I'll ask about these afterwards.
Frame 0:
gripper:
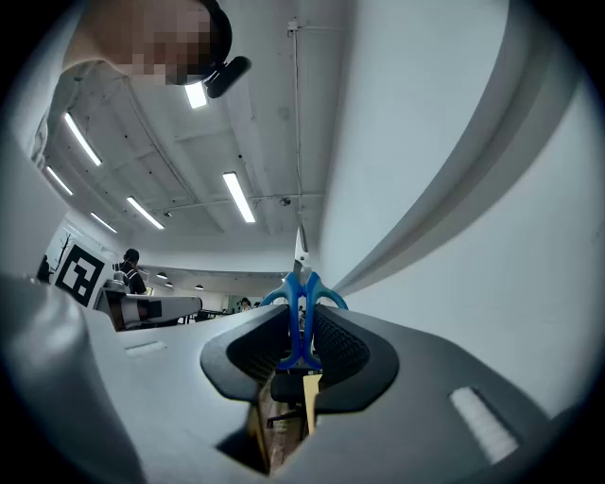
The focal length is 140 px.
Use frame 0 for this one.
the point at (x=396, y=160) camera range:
53 cm
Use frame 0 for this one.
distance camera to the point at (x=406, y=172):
48 cm
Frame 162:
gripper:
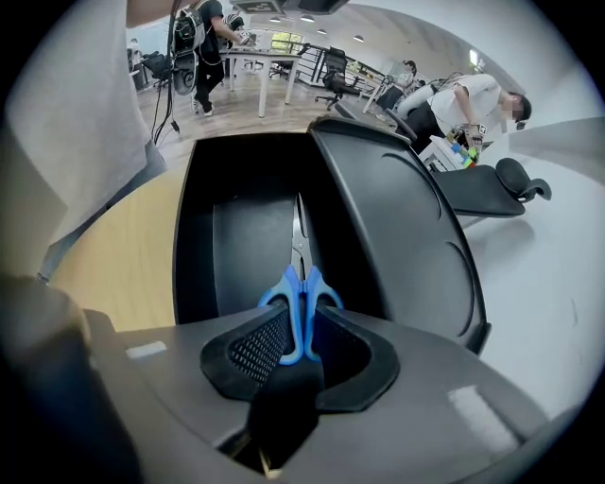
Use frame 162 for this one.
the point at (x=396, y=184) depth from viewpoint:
11 cm
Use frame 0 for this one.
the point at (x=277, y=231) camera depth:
379 cm
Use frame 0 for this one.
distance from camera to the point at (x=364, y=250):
94 cm
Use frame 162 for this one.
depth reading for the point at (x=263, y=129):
143 cm
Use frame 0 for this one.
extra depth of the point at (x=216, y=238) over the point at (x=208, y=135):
210 cm
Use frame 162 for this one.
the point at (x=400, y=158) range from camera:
13 cm
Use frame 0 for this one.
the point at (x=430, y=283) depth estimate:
52 cm
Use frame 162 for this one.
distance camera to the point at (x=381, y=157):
12 cm
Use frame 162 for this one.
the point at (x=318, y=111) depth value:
193 cm
